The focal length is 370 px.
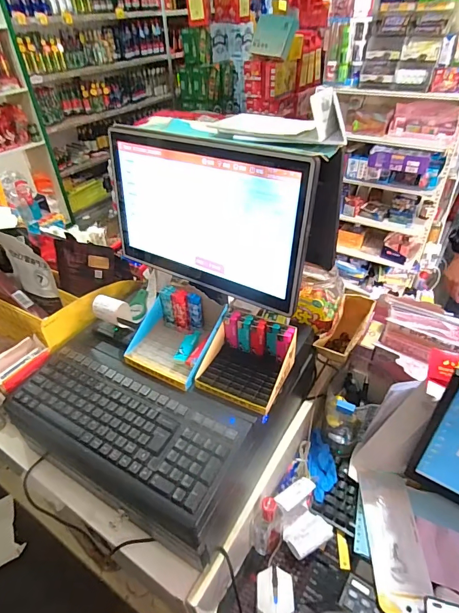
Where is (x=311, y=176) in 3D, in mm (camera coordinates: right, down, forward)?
(105, -166, 477)

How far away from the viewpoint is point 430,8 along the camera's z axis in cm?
163.4

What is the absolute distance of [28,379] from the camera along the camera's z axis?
25.78 inches

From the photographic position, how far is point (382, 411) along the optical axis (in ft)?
2.196

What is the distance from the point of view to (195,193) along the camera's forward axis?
0.601 metres

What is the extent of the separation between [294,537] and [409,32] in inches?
80.39

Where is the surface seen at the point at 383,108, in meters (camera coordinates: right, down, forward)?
(0.837, -1.076, 2.023)

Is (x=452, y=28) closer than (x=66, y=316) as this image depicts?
No

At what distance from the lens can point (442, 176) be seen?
2035 mm

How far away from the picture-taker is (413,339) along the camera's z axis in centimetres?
76.4

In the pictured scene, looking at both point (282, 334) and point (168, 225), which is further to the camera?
point (168, 225)

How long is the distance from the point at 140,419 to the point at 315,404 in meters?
0.392

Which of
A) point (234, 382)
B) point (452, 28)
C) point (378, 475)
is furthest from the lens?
point (452, 28)

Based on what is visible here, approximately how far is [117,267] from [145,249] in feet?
0.478

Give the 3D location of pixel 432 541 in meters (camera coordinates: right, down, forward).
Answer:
(0.360, 0.415, 0.660)

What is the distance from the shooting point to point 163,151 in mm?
592

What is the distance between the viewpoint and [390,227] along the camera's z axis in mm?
2209

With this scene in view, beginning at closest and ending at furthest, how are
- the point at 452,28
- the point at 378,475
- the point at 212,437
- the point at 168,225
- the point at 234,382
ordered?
the point at 212,437, the point at 234,382, the point at 168,225, the point at 378,475, the point at 452,28

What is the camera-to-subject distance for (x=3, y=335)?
34.61 inches

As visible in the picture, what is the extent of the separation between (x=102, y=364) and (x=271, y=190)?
0.411 m

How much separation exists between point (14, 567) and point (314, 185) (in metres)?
1.778

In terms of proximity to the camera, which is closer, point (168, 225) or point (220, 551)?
point (220, 551)

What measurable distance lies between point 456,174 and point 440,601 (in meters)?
2.223
